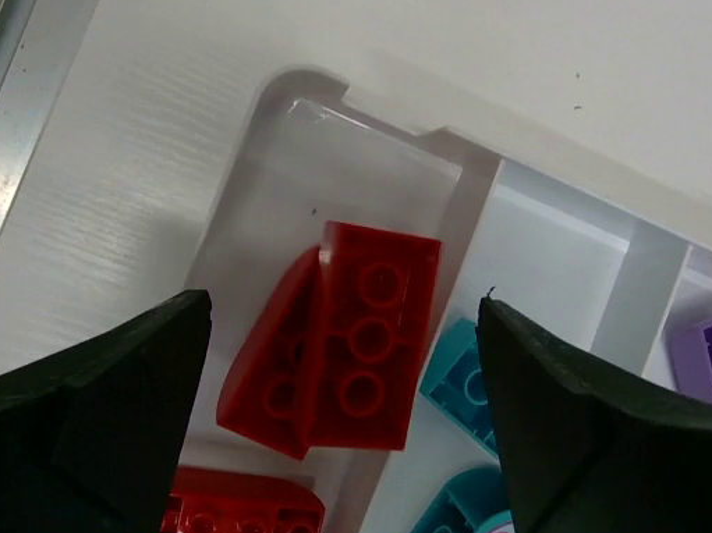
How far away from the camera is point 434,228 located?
20.5 cm

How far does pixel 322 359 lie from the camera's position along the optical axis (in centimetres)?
15.7

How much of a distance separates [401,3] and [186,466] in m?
0.185

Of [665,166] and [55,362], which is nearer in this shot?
[55,362]

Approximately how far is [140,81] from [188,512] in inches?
5.63

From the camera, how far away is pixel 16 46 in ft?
0.612

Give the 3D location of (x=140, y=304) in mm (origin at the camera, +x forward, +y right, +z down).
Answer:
(188, -74, 13)

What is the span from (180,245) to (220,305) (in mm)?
25

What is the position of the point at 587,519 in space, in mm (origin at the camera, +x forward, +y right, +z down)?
(75, 32, 35)

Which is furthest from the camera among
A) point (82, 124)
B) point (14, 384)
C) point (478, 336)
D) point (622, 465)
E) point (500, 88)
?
point (500, 88)

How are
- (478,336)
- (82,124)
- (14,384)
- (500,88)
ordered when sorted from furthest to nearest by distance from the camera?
(500,88)
(82,124)
(478,336)
(14,384)

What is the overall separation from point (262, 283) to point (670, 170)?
0.580ft

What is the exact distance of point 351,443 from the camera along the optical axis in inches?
6.28

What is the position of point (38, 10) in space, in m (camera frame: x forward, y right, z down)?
(0.187, -0.111, -0.089)

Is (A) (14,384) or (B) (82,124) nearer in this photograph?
(A) (14,384)

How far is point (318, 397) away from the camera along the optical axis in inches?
6.19

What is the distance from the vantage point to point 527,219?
212 mm

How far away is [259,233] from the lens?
193 mm

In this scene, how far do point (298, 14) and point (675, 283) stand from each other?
0.543 feet

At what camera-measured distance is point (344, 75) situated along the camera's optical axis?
0.643ft

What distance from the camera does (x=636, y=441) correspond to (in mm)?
61

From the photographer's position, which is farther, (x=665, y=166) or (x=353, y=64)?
(x=665, y=166)
